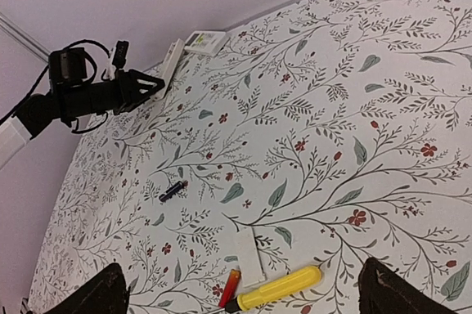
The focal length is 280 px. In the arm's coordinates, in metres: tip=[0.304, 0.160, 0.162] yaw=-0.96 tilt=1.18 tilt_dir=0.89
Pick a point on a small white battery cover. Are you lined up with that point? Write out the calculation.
Small white battery cover: at (251, 256)
Spot straight below the gripper: (348, 292)
Error right in the picture ≈ -0.092 m
Error up in the picture ≈ 0.051 m
Picture right, in the arm's axes = (cos(yaw), sin(yaw)) = (cos(-0.96), sin(-0.96)) = (0.574, -0.819)
Picture up, in the arm's axes = (-sin(yaw), cos(yaw)) = (0.819, 0.574)
Move = error right · picture right + error up · picture up = -0.092 · (0.574, -0.819) + 0.051 · (0.819, 0.574) = (-0.011, 0.105) m
New position = tip + move = (0.304, 0.160) + (-0.011, 0.105) = (0.293, 0.265) m
Length of the move = √((-0.011)² + 0.105²) = 0.106 m
Lined up (within 0.02 m)? 0.106 ≥ 0.02, so no
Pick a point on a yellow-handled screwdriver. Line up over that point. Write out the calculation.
Yellow-handled screwdriver: at (278, 288)
Spot straight below the gripper: (348, 292)
Error right in the picture ≈ -0.057 m
Error up in the picture ≈ 0.013 m
Picture right, in the arm's axes = (cos(yaw), sin(yaw)) = (cos(-0.96), sin(-0.96)) = (0.574, -0.819)
Picture up, in the arm's axes = (-sin(yaw), cos(yaw)) = (0.819, 0.574)
Move = error right · picture right + error up · picture up = -0.057 · (0.574, -0.819) + 0.013 · (0.819, 0.574) = (-0.022, 0.054) m
New position = tip + move = (0.304, 0.160) + (-0.022, 0.054) = (0.282, 0.214) m
Length of the move = √((-0.022)² + 0.054²) = 0.058 m
Already lined up (within 0.02 m)? 0.058 ≥ 0.02, so no
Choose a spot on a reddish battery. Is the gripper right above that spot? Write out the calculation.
Reddish battery: at (230, 288)
Spot straight below the gripper: (348, 292)
Error right in the picture ≈ -0.115 m
Error up in the picture ≈ 0.019 m
Picture right, in the arm's axes = (cos(yaw), sin(yaw)) = (cos(-0.96), sin(-0.96)) = (0.574, -0.819)
Picture up, in the arm's axes = (-sin(yaw), cos(yaw)) = (0.819, 0.574)
Move = error right · picture right + error up · picture up = -0.115 · (0.574, -0.819) + 0.019 · (0.819, 0.574) = (-0.050, 0.105) m
New position = tip + move = (0.304, 0.160) + (-0.050, 0.105) = (0.254, 0.265) m
Length of the move = √((-0.050)² + 0.105²) = 0.116 m
Lined up (within 0.02 m)? 0.116 ≥ 0.02, so no
